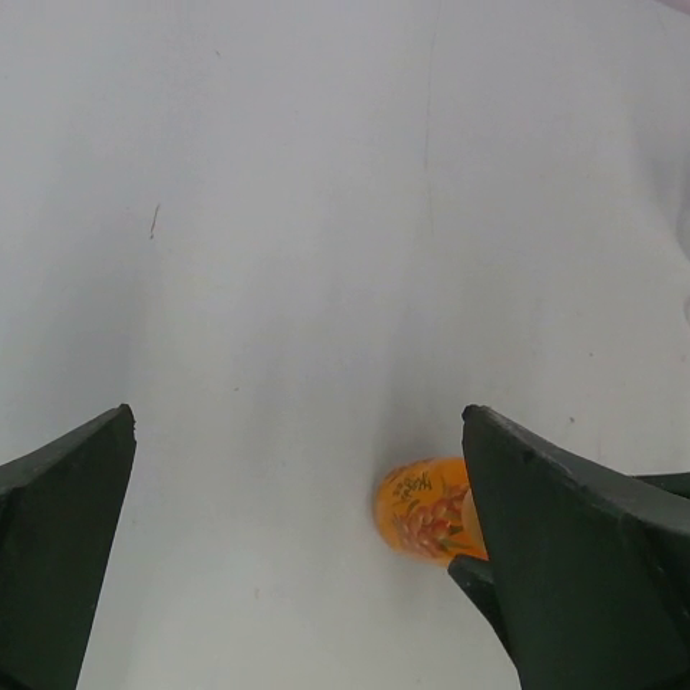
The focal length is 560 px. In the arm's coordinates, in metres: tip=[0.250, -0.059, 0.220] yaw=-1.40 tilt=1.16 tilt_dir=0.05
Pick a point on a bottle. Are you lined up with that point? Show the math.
Bottle: at (421, 518)
Where the gripper would land if it went straight down: (209, 463)
Error right in the picture ≈ 0.109 m
Error up in the picture ≈ -0.032 m
Picture right, in the arm's axes = (cos(yaw), sin(yaw)) = (cos(-1.40), sin(-1.40)) = (0.170, -0.985)
Picture up, in the arm's axes = (-sin(yaw), cos(yaw)) = (0.985, 0.170)
Move = error right × picture right + error up × picture up = 0.109 × (0.170, -0.985) + (-0.032) × (0.985, 0.170) = (-0.013, -0.113) m
Target = tip + move = (0.250, -0.059) + (-0.013, -0.113) = (0.237, -0.172) m
Distance to move = √((-0.013)² + (-0.113)²) = 0.114 m
Lined up (within 0.02 m)? 0.114 ≥ 0.02, so no
